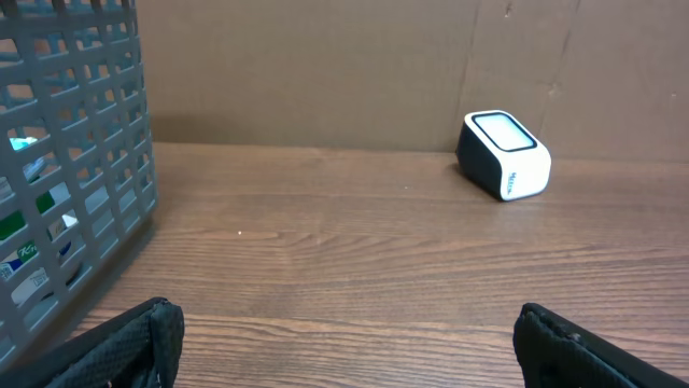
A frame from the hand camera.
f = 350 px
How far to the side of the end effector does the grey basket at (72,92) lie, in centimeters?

Probably 18.7 centimeters to the left.

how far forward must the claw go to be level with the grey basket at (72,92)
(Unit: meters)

The grey basket at (72,92): 0.172 meters.

